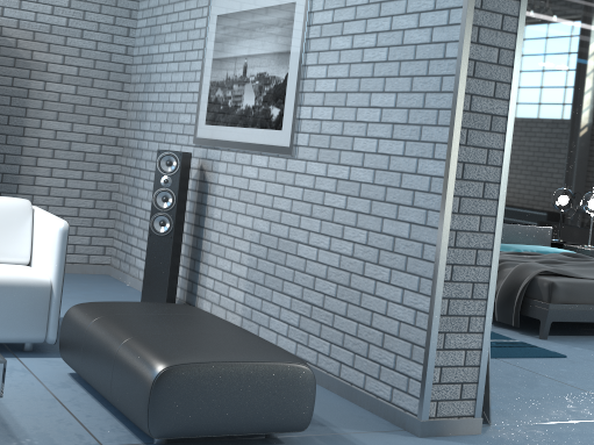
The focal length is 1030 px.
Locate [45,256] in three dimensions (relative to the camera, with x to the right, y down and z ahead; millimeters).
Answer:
(-1262, 166, 5379)

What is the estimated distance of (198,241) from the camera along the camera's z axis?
6697mm

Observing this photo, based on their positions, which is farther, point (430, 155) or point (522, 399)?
point (522, 399)

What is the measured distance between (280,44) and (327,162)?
0.92 m

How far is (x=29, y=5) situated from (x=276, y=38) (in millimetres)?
2800

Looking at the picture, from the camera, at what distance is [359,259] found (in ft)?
15.9

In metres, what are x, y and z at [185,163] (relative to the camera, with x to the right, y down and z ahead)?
(-0.69, -0.37, 6.55)

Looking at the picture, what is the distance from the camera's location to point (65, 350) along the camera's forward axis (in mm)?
4742

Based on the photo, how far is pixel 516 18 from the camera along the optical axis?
4.31 m

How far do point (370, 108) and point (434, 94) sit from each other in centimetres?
54

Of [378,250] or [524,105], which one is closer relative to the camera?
[378,250]

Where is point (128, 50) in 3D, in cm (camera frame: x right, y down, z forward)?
(-132, -135, 819)

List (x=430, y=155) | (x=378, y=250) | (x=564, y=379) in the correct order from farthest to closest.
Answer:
(x=564, y=379) > (x=378, y=250) > (x=430, y=155)

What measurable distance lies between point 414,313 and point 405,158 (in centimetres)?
69

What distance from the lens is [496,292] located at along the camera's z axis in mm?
7547

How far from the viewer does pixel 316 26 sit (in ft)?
17.8

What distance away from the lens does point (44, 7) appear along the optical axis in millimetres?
7875

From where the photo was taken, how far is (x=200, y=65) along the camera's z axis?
271 inches

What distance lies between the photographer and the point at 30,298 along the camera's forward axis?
16.9ft

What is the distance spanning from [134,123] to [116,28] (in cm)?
77

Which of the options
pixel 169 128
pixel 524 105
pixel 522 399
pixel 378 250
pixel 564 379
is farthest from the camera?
pixel 524 105

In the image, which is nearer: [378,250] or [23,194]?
[378,250]

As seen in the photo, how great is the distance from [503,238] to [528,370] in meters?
3.77
